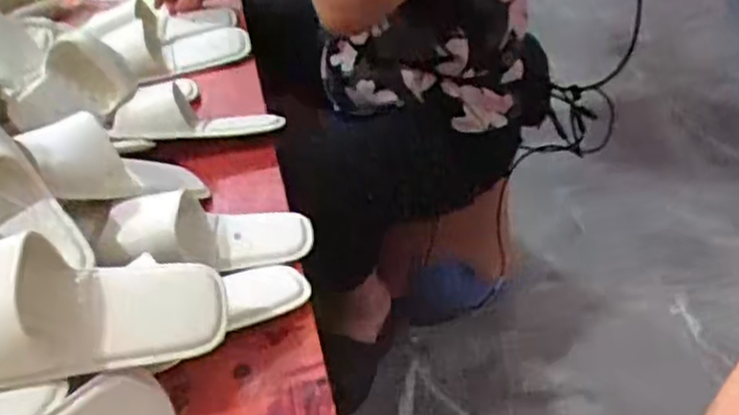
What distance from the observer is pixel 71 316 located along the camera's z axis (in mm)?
526

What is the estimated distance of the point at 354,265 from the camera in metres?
1.122

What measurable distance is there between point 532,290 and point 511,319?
6.3 centimetres

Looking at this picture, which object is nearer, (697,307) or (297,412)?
(297,412)

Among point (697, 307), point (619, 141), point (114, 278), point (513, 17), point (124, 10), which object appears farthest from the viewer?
point (619, 141)

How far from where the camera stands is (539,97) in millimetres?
974

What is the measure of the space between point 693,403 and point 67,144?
92.8 cm

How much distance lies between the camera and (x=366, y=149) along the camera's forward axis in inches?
38.54

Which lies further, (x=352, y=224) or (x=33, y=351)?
(x=352, y=224)

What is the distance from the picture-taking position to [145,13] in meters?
1.028

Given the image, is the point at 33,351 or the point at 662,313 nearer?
the point at 33,351

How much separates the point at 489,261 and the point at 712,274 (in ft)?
1.271

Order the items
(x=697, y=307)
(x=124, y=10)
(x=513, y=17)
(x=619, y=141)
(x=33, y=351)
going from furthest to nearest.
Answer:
(x=619, y=141) > (x=697, y=307) > (x=124, y=10) > (x=513, y=17) > (x=33, y=351)

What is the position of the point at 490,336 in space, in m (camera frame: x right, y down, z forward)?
(0.194, 0.207, 1.180)

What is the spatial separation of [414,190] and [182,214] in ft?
1.427

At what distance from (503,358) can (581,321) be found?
138mm

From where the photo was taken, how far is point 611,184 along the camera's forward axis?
1356 mm

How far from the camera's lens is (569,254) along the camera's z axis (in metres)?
1.320

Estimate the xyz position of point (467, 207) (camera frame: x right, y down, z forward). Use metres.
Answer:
(0.145, -0.001, 1.089)

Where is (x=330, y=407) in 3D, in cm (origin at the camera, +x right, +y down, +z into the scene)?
(-3.0, 15.3, 56.0)

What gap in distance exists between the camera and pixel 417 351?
1163 millimetres

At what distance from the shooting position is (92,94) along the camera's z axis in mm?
810

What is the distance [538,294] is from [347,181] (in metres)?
0.401
